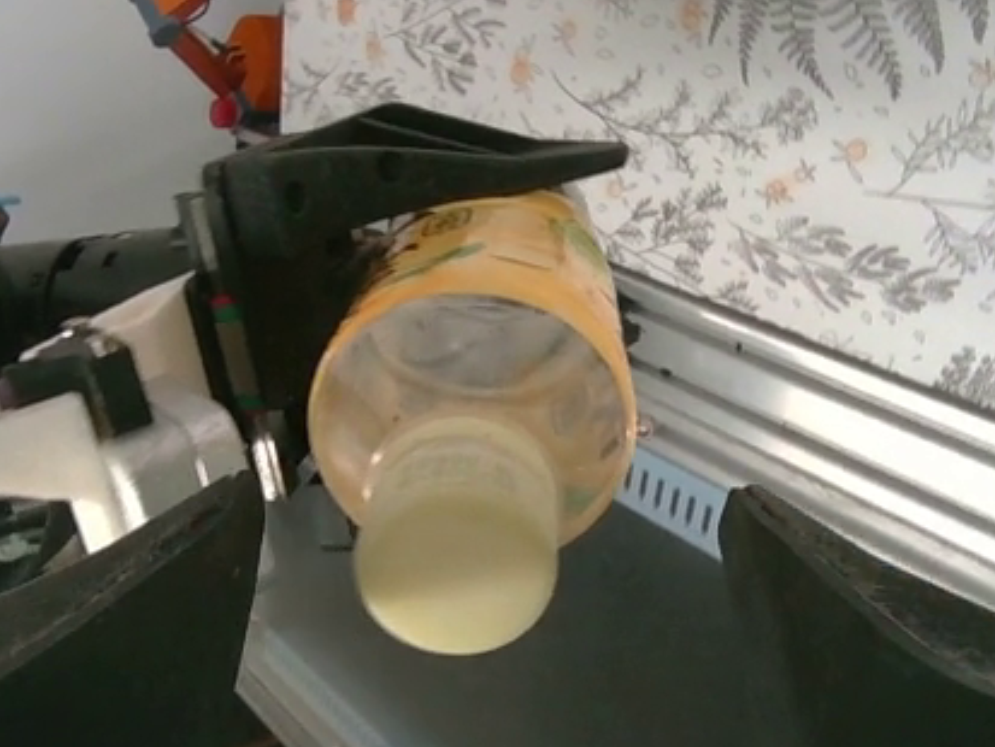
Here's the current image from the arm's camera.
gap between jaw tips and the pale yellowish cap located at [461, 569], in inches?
0.7 inches

